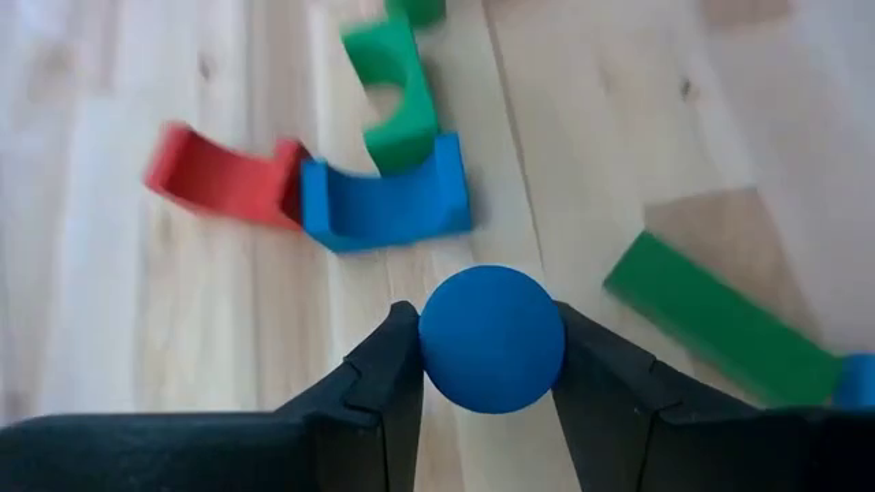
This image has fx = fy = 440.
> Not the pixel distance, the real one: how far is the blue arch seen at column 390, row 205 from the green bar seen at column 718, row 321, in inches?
roughly 4.9 inches
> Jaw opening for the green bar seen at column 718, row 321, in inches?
roughly 1.0 inches
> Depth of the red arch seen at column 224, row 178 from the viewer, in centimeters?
roughly 19.3 centimeters
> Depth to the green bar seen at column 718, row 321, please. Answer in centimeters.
roughly 14.8 centimeters
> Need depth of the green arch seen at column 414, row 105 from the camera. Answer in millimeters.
roughly 170 millimeters
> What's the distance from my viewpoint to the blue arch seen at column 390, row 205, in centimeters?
roughly 18.0 centimeters
